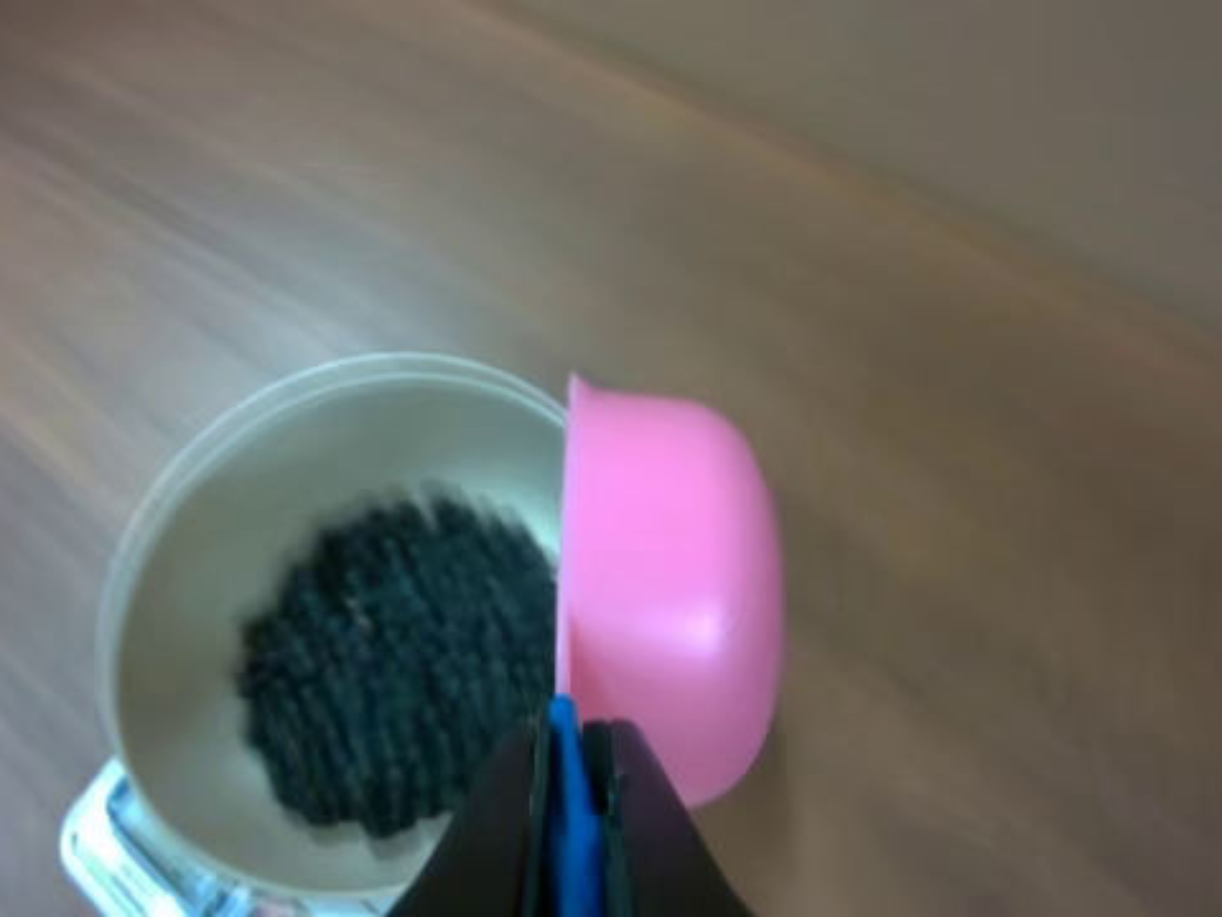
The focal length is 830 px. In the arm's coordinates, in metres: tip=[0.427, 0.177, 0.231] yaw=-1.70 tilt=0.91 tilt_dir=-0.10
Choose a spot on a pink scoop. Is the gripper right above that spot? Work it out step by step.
Pink scoop: pixel (670, 551)
Spot straight below the gripper: (594, 845)
Gap right in the picture ~ 0.014 m
Gap up in the picture ~ 0.031 m
Picture right, in the arm's axes = (cos(yaw), sin(yaw)) = (cos(-1.70), sin(-1.70)) = (-0.129, -0.992)
Picture up, in the arm's axes = (-sin(yaw), cos(yaw)) = (0.992, -0.129)
Move = gap right * picture right + gap up * picture up = 0.014 * (-0.129, -0.992) + 0.031 * (0.992, -0.129) = (0.029, -0.018) m
Goal = tip + move = (0.427, 0.177) + (0.029, -0.018) = (0.456, 0.159) m
Length of the move = sqrt(0.029**2 + (-0.018)**2) = 0.034 m
Lined up (within 0.02 m)? 0.034 >= 0.02, so no
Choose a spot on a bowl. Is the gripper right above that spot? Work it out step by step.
Bowl: pixel (375, 424)
Spot straight below the gripper: (594, 845)
Gap right in the picture ~ -0.079 m
Gap up in the picture ~ 0.137 m
Picture right, in the arm's axes = (cos(yaw), sin(yaw)) = (cos(-1.70), sin(-1.70)) = (-0.129, -0.992)
Picture up, in the arm's axes = (-sin(yaw), cos(yaw)) = (0.992, -0.129)
Move = gap right * picture right + gap up * picture up = -0.079 * (-0.129, -0.992) + 0.137 * (0.992, -0.129) = (0.146, 0.061) m
Goal = tip + move = (0.427, 0.177) + (0.146, 0.061) = (0.573, 0.238) m
Length of the move = sqrt(0.146**2 + 0.061**2) = 0.158 m
Lined up (within 0.02 m)? 0.158 >= 0.02, so no
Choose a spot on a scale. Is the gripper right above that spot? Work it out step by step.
Scale: pixel (133, 874)
Spot straight below the gripper: (594, 845)
Gap right in the picture ~ -0.169 m
Gap up in the picture ~ -0.013 m
Picture right, in the arm's axes = (cos(yaw), sin(yaw)) = (cos(-1.70), sin(-1.70)) = (-0.129, -0.992)
Picture up, in the arm's axes = (-sin(yaw), cos(yaw)) = (0.992, -0.129)
Move = gap right * picture right + gap up * picture up = -0.169 * (-0.129, -0.992) + (-0.013) * (0.992, -0.129) = (0.009, 0.169) m
Goal = tip + move = (0.427, 0.177) + (0.009, 0.169) = (0.436, 0.346) m
Length of the move = sqrt(0.009**2 + 0.169**2) = 0.169 m
Lined up (within 0.02 m)? 0.169 >= 0.02, so no
